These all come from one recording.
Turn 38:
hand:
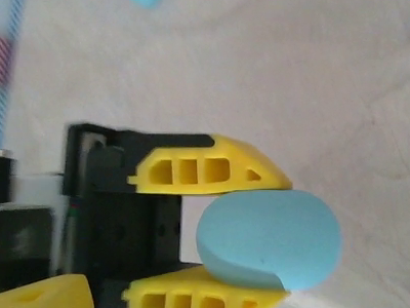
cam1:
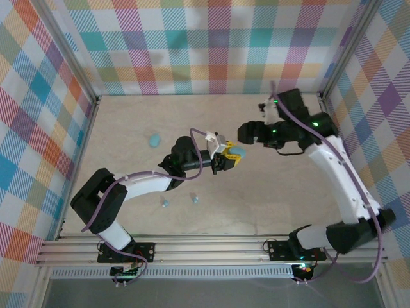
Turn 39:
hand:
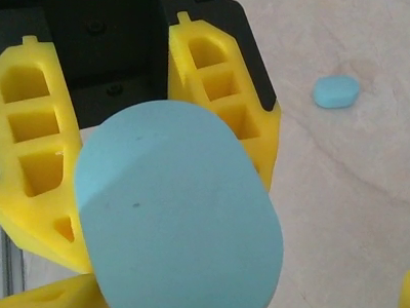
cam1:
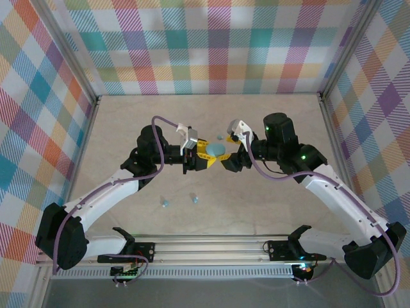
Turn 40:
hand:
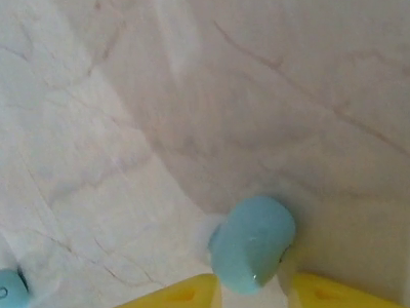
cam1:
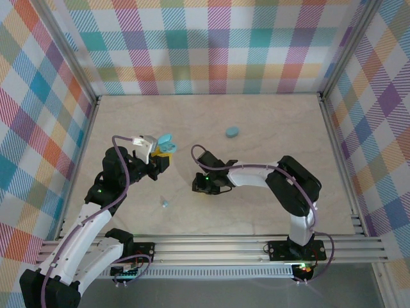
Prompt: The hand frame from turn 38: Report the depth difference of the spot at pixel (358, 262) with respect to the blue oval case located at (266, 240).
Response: 0.206 meters

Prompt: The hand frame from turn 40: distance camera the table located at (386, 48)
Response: 0.063 meters

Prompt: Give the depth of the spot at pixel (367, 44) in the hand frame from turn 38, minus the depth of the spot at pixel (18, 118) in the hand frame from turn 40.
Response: 0.222 meters

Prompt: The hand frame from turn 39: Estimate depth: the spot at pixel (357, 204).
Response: 0.434 meters

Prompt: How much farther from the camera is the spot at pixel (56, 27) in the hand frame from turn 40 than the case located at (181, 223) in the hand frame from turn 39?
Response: 0.028 meters

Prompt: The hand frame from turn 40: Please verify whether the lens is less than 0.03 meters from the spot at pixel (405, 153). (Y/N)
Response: N

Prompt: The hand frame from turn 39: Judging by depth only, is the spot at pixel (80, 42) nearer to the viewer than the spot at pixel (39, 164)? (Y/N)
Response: N

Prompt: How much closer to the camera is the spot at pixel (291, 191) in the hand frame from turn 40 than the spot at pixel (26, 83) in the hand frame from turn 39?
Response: 0.027 meters

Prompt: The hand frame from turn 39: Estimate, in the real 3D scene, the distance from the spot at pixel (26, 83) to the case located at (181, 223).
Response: 0.060 meters

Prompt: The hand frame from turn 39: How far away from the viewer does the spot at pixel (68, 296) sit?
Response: 0.082 meters

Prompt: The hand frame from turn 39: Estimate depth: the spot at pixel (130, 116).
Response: 0.101 meters

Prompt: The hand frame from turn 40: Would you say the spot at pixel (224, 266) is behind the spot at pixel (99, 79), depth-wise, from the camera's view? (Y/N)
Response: N

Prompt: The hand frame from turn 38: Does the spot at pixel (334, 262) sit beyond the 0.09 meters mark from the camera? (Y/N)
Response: Y

